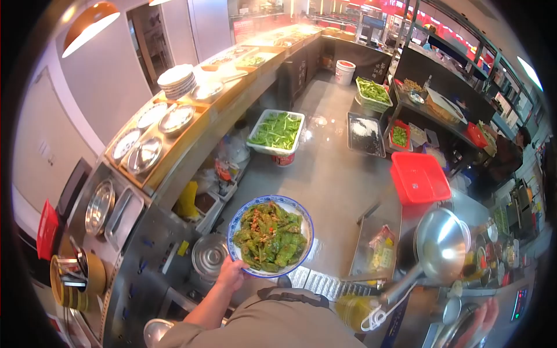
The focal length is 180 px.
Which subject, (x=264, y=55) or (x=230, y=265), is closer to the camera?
(x=230, y=265)

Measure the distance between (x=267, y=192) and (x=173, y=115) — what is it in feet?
3.508

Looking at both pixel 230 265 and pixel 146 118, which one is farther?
pixel 146 118

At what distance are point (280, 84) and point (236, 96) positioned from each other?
2.201ft

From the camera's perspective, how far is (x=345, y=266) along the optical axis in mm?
1294

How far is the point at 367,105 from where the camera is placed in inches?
64.11

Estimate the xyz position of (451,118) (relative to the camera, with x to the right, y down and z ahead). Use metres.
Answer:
(1.475, -0.570, 1.005)

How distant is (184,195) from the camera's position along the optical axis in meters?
1.128

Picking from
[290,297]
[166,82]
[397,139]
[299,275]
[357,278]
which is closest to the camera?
[290,297]

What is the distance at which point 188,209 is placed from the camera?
1173mm

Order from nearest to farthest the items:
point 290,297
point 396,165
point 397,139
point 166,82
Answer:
point 290,297 < point 396,165 < point 166,82 < point 397,139

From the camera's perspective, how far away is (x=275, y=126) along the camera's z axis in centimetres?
156.9

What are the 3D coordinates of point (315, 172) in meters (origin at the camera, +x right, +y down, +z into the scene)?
(0.294, -0.094, 1.791)

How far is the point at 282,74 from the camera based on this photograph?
1.403 m

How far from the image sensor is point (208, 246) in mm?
1108

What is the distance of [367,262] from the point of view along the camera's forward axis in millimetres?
1125

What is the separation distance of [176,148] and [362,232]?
1.342 metres

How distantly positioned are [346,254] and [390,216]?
0.491 m

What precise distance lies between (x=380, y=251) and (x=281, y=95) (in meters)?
1.687

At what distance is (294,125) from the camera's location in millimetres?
1582

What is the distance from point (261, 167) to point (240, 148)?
12.36 inches

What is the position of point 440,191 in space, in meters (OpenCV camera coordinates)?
(0.799, 0.047, 0.668)

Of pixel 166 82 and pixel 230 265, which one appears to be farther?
pixel 166 82
